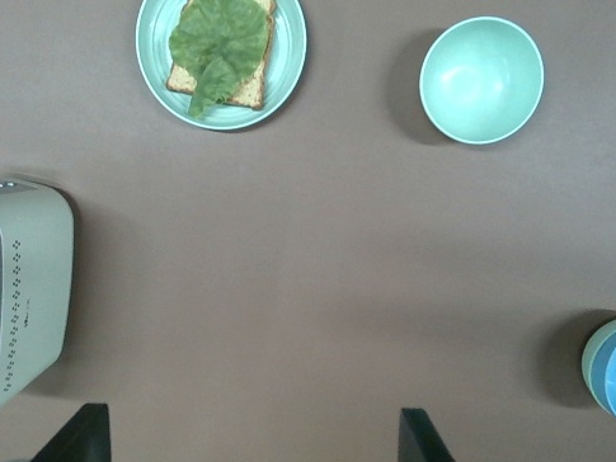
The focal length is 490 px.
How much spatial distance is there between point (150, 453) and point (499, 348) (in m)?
0.502

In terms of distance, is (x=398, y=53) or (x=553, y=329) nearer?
(x=398, y=53)

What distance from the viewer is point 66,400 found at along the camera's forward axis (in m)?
0.661

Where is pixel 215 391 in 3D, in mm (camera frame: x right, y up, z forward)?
(-127, -220, 660)

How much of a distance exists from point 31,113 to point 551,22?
64.2cm

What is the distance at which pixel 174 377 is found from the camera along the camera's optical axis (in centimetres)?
65.7

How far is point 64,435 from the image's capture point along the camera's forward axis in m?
0.123

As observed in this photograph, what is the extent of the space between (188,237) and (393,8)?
1.227 feet

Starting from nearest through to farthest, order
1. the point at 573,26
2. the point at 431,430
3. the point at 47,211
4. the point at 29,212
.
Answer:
1. the point at 431,430
2. the point at 29,212
3. the point at 47,211
4. the point at 573,26

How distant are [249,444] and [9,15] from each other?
2.078 feet

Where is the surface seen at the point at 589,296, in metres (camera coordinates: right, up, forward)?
(0.363, -0.085, 0.645)

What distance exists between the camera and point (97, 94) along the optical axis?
1.978 feet

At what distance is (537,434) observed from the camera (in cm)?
67.2

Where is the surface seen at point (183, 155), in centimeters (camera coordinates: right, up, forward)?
(-15.7, 9.4, 61.5)

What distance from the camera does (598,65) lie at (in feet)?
1.983

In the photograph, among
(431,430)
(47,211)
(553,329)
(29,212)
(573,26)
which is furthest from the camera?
(553,329)

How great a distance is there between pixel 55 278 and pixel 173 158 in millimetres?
204

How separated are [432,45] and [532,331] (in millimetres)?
387

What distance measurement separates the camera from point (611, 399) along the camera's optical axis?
62.4 cm

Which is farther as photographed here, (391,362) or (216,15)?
(391,362)

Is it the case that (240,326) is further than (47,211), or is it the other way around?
(240,326)

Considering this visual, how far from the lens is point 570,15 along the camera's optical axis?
0.596 metres

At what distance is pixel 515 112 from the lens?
572mm
